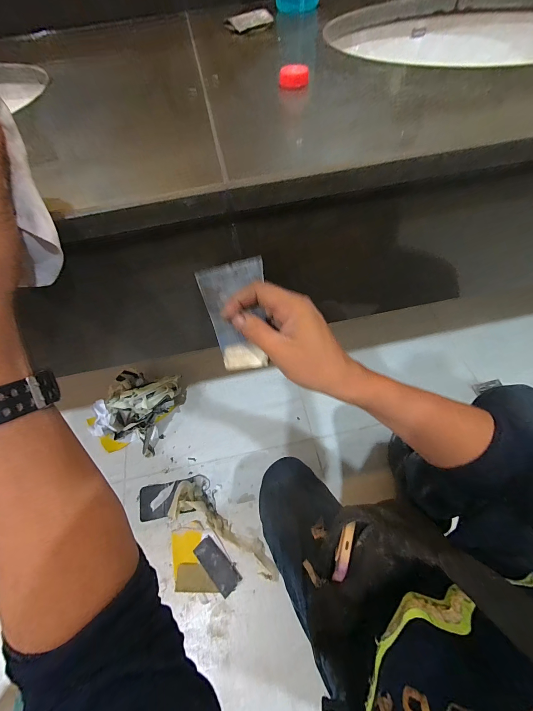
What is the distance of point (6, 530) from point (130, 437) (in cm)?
83.3

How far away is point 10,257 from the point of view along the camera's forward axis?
17.1cm

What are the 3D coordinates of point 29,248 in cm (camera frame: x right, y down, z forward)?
(-16.7, -7.6, 19.6)

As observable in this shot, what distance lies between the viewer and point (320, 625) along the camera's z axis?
35.4 cm

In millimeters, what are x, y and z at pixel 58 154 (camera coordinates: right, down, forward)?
(-178, -172, 238)

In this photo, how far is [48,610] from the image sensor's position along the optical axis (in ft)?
0.58

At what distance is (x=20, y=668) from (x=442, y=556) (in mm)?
341

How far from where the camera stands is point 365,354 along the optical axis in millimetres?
1043

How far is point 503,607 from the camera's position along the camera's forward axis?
21.2 centimetres

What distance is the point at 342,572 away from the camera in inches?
13.21

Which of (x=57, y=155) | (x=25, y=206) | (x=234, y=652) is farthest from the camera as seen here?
(x=234, y=652)

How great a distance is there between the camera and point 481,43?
0.50 metres

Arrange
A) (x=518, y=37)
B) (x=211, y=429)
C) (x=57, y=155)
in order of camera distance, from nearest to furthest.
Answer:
(x=57, y=155)
(x=518, y=37)
(x=211, y=429)

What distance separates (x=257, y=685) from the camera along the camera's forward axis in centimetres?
61.9

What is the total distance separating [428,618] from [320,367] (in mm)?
268

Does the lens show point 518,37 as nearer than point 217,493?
Yes

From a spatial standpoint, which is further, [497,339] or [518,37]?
[497,339]

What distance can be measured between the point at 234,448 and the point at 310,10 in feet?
3.24

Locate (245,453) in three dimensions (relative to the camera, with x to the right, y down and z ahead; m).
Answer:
(-0.066, 0.317, 0.899)

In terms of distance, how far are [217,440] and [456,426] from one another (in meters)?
0.77

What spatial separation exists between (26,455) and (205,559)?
747mm

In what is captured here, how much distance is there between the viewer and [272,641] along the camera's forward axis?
2.180ft

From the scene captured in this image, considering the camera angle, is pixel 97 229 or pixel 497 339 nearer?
pixel 97 229
